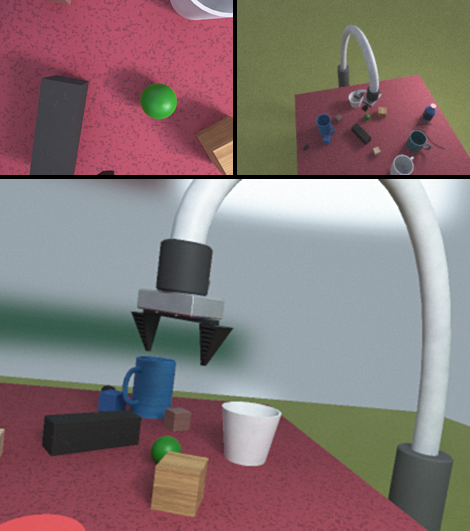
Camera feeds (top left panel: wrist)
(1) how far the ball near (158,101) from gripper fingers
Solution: 10.8 cm.
